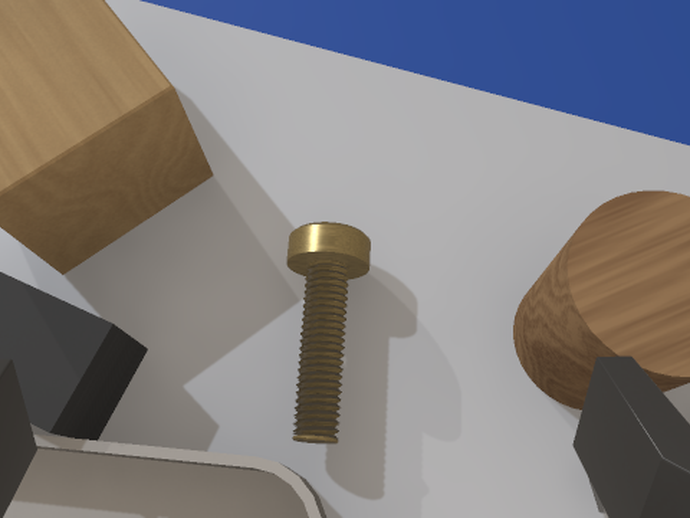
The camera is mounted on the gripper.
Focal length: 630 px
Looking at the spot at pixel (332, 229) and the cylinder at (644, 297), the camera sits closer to the cylinder at (644, 297).
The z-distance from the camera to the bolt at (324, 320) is 16 centimetres.
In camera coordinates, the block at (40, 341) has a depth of 15 centimetres.
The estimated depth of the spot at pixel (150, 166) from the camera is 17 centimetres.
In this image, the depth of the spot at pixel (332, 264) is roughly 17 centimetres.
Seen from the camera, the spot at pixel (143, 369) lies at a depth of 18 centimetres.
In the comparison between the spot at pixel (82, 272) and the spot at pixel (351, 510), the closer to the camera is the spot at pixel (351, 510).
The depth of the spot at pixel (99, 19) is 16 centimetres.
